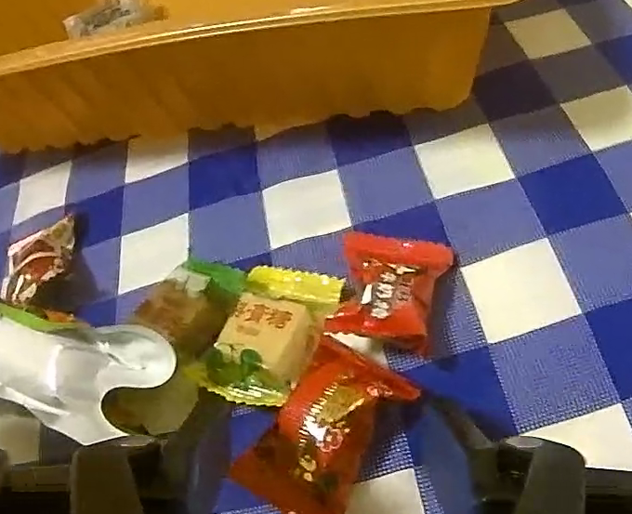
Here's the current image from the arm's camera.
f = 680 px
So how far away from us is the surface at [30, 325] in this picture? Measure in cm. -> 20
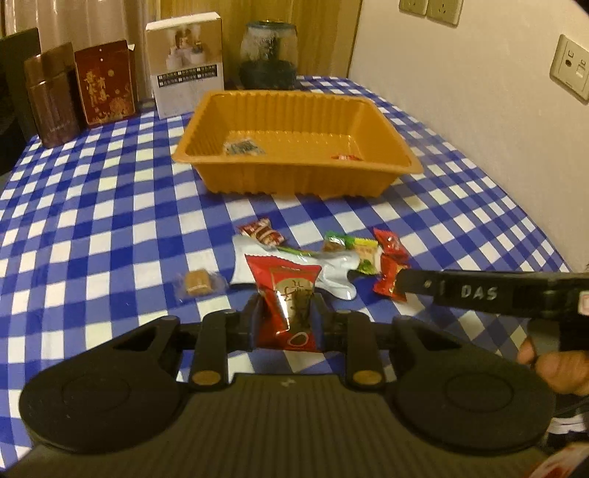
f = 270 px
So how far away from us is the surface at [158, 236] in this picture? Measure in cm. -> 27
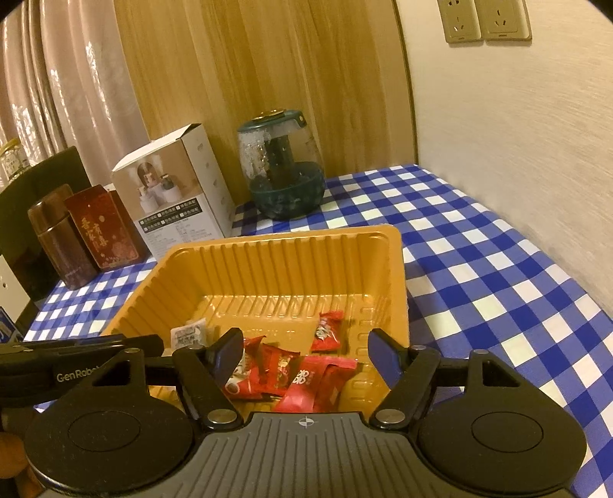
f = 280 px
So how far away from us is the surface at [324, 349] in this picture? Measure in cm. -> 24
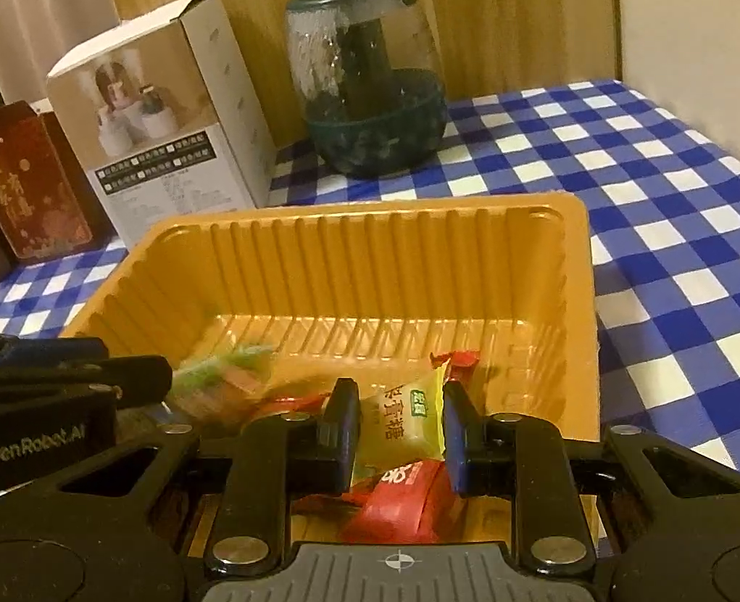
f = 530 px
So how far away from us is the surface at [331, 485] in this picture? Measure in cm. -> 9
